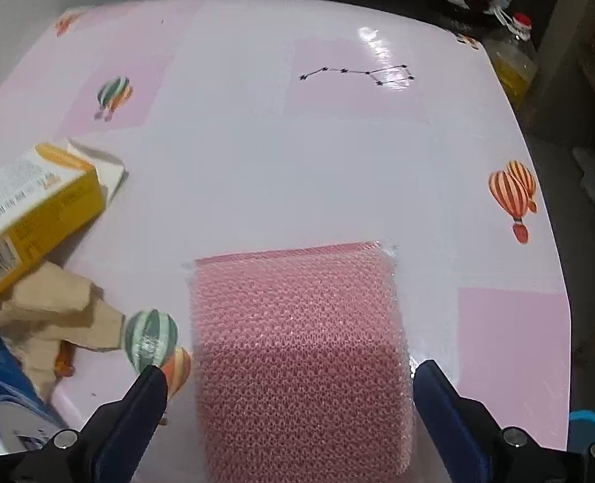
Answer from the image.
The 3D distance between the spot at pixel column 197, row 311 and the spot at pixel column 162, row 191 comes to 9 centimeters.
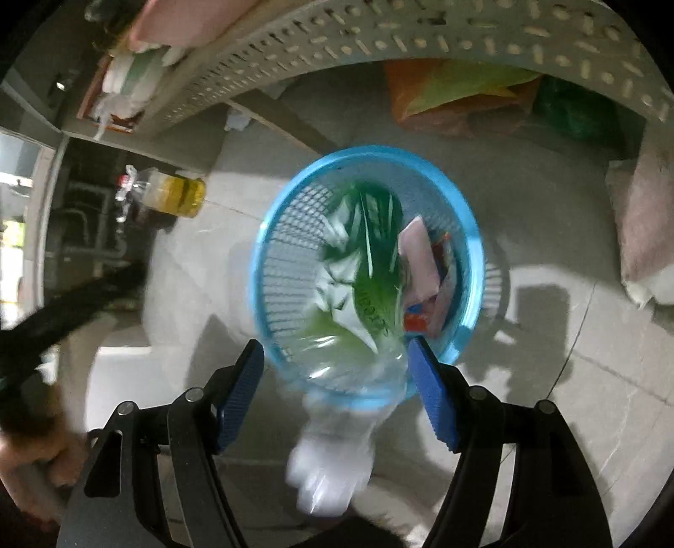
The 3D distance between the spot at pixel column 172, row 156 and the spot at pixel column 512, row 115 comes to 92 centimeters.
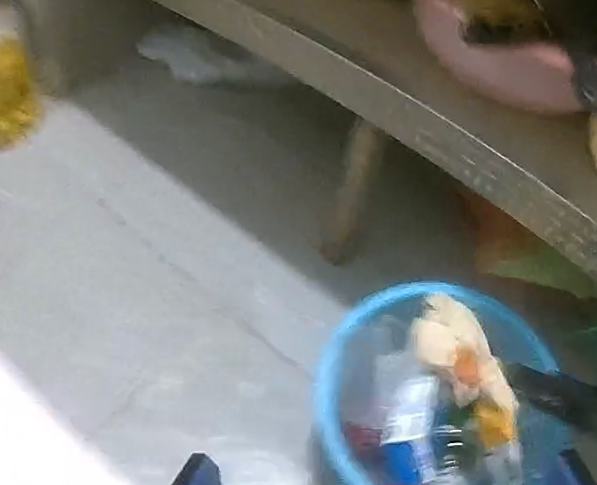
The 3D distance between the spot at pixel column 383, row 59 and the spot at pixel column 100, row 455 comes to 53 centimeters.
